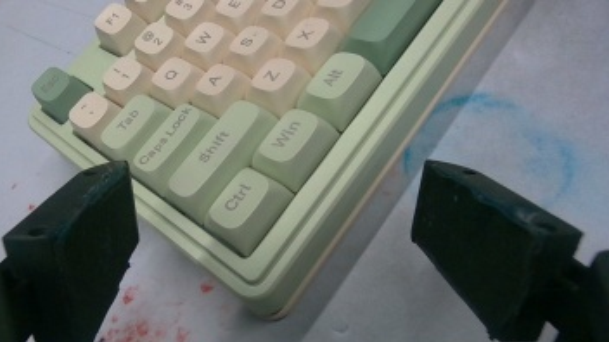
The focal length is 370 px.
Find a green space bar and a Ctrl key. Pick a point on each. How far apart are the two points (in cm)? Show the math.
Green space bar: pixel (390, 23), depth ≈ 11.4 cm
Ctrl key: pixel (255, 199), depth ≈ 10.3 cm
Gap across the image ≈ 6.9 cm
Depth gap = 11.4 - 10.3 = 1.1 cm
Total distance = √(gap across the image² + depth gap²) = √(6.9² + 1.1²) = 7.0 cm
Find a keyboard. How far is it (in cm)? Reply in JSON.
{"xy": [260, 101], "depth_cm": 12.0}
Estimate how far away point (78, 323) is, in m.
0.072
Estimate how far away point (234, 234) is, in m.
0.102
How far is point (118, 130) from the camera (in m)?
0.131
